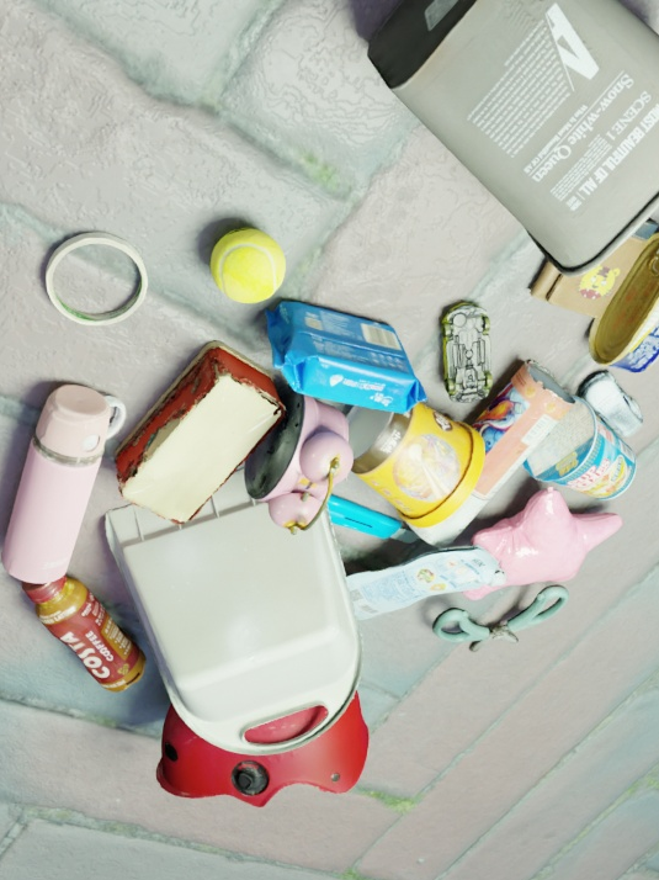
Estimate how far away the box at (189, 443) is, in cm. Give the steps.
Edge pixels: (256, 365), (137, 506)
Actual size across the line of sight ≈ 17.6 cm
Size in pixels = √((256 − 137)² + (506 − 365)²) = 185 px
Focal length ≈ 1130 px
Distance from the camera = focal length × actual size ÷ size in pixels = 1130 × 17.6 ÷ 185 = 107.5 cm
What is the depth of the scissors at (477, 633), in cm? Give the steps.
Edge pixels: (432, 631), (567, 600)
Actual size across the line of sight ≈ 16.7 cm
Size in pixels = √((567 − 432)² + (631 − 600)²) = 139 px
Distance from the camera = focal length × actual size ÷ size in pixels = 1130 × 16.7 ÷ 139 = 135.8 cm
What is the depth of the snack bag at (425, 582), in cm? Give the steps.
Edge pixels: (350, 599), (496, 560)
Actual size across the line of sight ≈ 16.8 cm
Size in pixels = √((496 − 350)² + (599 − 560)²) = 151 px
Distance from the camera = focal length × actual size ÷ size in pixels = 1130 × 16.8 ÷ 151 = 125.7 cm
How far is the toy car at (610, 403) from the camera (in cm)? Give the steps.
Edge pixels: (587, 377), (638, 429)
Actual size across the line of sight ≈ 8.0 cm
Size in pixels = √((638 − 587)² + (429 − 377)²) = 73 px
Distance from the camera = focal length × actual size ÷ size in pixels = 1130 × 8.0 ÷ 73 = 123.8 cm
